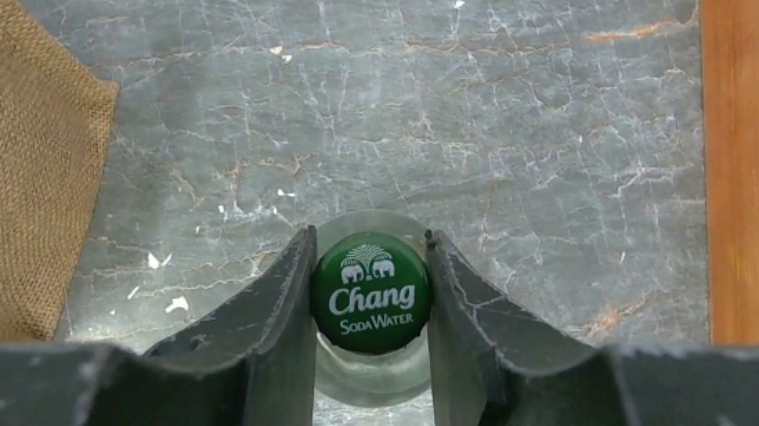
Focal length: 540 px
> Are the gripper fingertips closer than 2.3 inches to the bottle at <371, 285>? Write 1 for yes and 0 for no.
1
